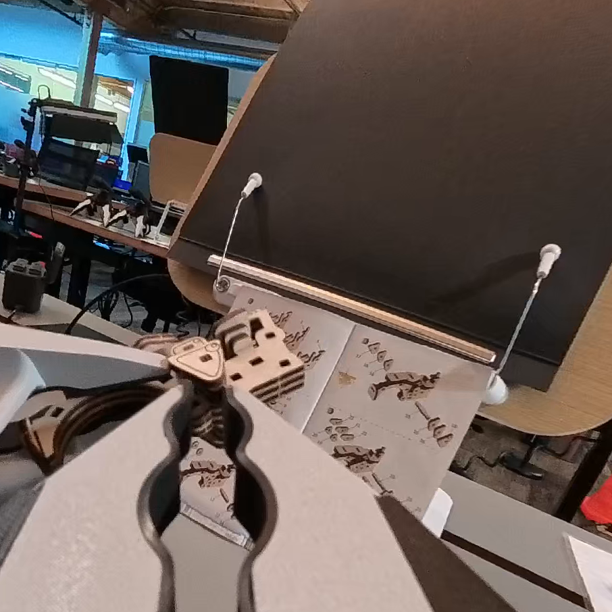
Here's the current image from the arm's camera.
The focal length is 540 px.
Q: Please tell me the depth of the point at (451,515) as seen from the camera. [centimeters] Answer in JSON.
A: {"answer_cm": 48.5}
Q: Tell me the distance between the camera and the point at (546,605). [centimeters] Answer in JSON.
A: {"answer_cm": 38.1}
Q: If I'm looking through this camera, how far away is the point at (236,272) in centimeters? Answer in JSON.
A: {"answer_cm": 41.7}
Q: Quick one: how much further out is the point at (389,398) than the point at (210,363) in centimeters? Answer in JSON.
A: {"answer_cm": 19.5}
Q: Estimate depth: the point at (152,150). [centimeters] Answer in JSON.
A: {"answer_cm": 205.2}
